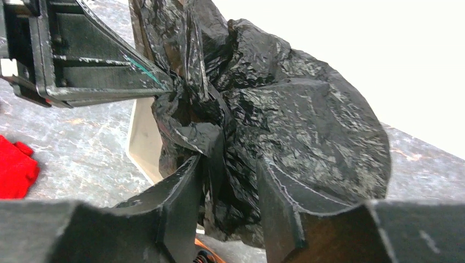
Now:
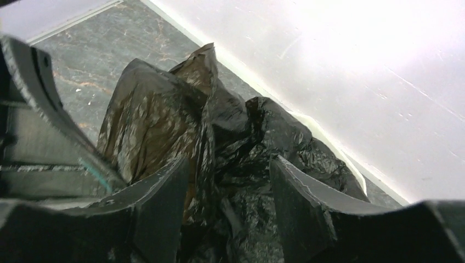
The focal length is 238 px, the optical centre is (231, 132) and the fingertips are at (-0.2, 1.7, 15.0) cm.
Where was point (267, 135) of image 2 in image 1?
[242, 42]
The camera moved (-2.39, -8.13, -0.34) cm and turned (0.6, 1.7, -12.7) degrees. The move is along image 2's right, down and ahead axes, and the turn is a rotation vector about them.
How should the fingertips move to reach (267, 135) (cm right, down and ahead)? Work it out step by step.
Match in image 1: (242, 42)
Lens distortion: small
Corrected for the turn = (242, 42) rotated by (-0.6, -1.7, 12.7) degrees = (254, 49)
Disparity in y = 49 - 135 = -86 px
Pixels from centre = 49 - 132 = -83 px
Depth = (focal length · move down - pixels from centre · move ahead) / disparity = (238 · (-8.13) - (-83) · (-0.34)) / (-86) = (-1934.94 - 28.22) / (-86) = -1963.16 / (-86) = 22.8 cm
Right of the camera = (x - centre x) · depth / focal length = (267 - 231) · 22.8 / 238 = 3.4 cm
Down from the camera = (y - centre y) · depth / focal length = (135 - 132) · 22.8 / 238 = 0.3 cm
Offset = (right, down, depth) - fingertips = (3.4, 0.3, 22.8) - (-0.2, 1.7, 15.0) = (3.6, -1.4, 7.8) cm
Between the fingers? no
